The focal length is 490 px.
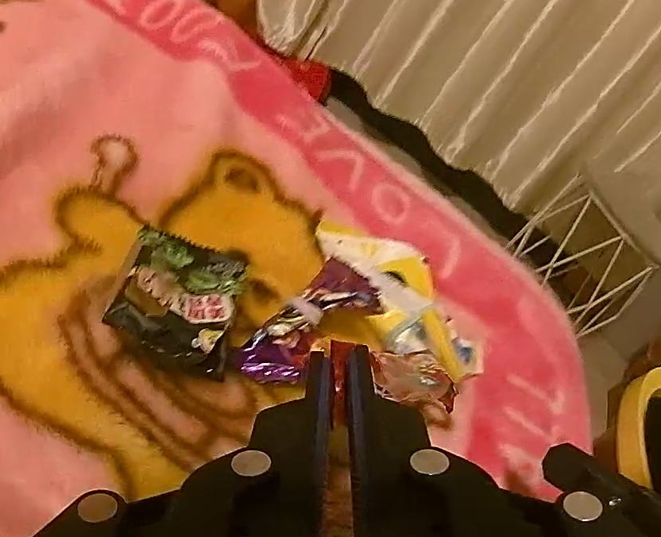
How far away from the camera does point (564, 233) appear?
127.2 cm

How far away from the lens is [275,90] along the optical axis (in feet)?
1.062

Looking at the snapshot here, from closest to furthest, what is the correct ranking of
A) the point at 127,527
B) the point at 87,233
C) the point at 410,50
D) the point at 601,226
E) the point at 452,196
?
the point at 127,527 < the point at 87,233 < the point at 601,226 < the point at 410,50 < the point at 452,196

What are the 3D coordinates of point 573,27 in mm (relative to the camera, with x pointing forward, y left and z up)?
(1077, -651, 639)

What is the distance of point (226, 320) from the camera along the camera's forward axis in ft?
0.579

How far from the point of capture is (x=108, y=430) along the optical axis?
5.81 inches

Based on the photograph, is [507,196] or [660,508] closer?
[660,508]

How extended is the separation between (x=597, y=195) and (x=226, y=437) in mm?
1110

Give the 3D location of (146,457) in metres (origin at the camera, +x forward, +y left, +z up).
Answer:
(0.150, 0.063, -0.065)

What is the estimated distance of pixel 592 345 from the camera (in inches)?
55.51

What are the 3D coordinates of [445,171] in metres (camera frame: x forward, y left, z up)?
(1.543, -0.374, 0.316)

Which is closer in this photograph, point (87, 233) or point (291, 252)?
point (87, 233)

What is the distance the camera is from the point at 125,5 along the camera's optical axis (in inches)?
12.91

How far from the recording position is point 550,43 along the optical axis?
1.126m

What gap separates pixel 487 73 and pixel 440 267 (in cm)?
112.9

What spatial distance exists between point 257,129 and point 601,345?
1.537 m

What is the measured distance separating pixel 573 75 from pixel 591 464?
1.277 metres

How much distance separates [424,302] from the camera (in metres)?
0.245

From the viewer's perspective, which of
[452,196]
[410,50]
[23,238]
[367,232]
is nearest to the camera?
[23,238]

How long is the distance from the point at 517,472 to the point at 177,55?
0.336m

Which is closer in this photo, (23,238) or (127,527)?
(127,527)

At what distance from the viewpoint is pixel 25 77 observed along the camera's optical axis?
0.697 ft

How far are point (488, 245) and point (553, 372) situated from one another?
4.59 inches
